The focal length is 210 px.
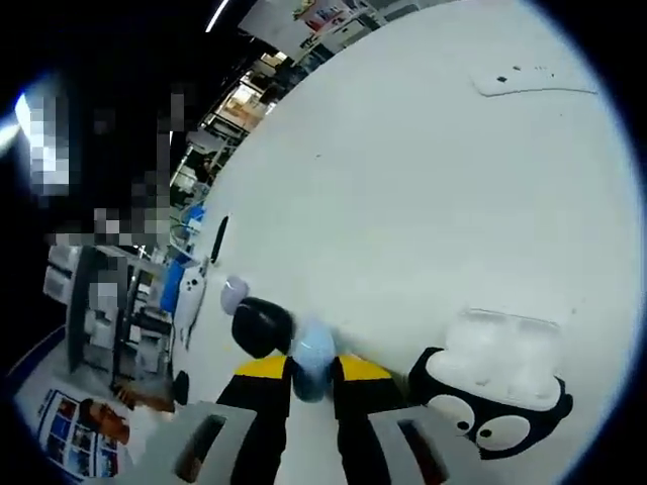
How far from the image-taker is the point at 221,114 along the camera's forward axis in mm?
4421

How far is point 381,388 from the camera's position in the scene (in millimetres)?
71

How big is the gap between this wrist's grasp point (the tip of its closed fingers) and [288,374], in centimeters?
4.1

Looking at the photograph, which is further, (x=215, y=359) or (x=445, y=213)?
(x=215, y=359)

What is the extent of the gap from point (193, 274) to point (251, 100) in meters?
5.95

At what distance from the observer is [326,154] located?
244 mm

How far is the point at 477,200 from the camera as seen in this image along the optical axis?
0.315 ft

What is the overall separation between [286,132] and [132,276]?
2478 mm

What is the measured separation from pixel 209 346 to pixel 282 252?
24.3cm

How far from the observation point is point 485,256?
86 mm

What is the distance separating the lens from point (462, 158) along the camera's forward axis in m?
0.11

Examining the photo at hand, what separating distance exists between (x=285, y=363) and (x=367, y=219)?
0.12m

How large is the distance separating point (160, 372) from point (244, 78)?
627.8 centimetres

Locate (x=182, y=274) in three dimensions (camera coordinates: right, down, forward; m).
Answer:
(-0.622, 0.088, 0.858)

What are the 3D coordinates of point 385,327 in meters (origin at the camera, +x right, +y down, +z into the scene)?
(0.042, 0.043, 0.118)

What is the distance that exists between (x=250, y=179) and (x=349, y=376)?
491mm

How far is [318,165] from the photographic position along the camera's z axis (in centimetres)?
24.7

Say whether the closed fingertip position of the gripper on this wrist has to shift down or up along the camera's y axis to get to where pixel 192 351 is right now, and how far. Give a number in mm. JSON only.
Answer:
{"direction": "down", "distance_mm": 171}

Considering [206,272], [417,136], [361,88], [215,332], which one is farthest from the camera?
[206,272]

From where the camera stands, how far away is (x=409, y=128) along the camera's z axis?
153 millimetres

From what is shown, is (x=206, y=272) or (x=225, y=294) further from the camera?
(x=206, y=272)

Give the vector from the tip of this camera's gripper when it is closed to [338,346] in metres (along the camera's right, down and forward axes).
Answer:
(0.004, 0.008, 0.011)

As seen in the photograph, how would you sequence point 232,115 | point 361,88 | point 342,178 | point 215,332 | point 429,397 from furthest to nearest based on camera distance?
point 232,115 > point 215,332 > point 361,88 > point 342,178 > point 429,397

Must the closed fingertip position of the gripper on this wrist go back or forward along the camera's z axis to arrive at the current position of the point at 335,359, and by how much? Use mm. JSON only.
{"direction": "back", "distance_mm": 22}

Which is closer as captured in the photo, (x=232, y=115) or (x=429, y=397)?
(x=429, y=397)

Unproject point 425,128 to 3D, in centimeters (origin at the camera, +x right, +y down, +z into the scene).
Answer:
(9.3, -10.7, 14.0)

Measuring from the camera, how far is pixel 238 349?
0.792 ft
